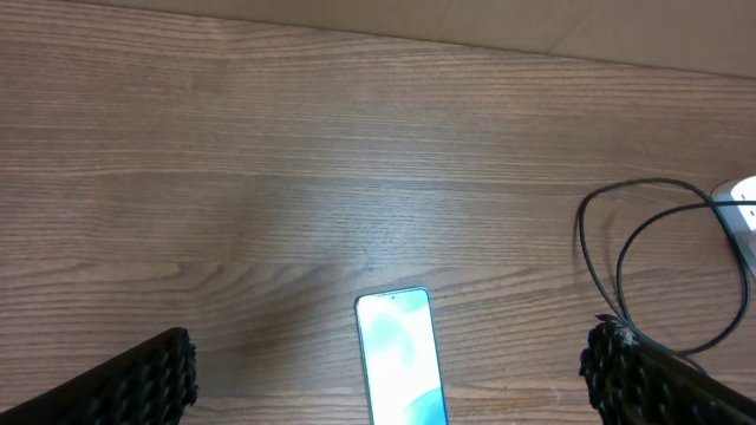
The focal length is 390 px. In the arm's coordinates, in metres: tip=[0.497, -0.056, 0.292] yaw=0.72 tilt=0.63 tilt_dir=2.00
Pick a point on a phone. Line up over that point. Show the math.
Phone: at (395, 316)
Going straight down, the gripper lands at: (317, 287)
Gap right in the image ≈ 0.078 m
Gap up in the image ≈ -0.028 m
Image right, in the arm's axes = (cos(yaw), sin(yaw)) = (cos(0.72), sin(0.72)) = (0.752, 0.659)
Image up, in the arm's axes = (-sin(yaw), cos(yaw)) = (-0.659, 0.752)
Move = gap right · image right + gap up · image up = 0.078 · (0.752, 0.659) + (-0.028) · (-0.659, 0.752) = (0.077, 0.030) m
Target = tip + move = (0.497, -0.056) + (0.077, 0.030) = (0.574, -0.026) m
Distance to move = √(0.077² + 0.030²) = 0.083 m
Already lined up (within 0.02 m)? 0.083 ≥ 0.02, so no
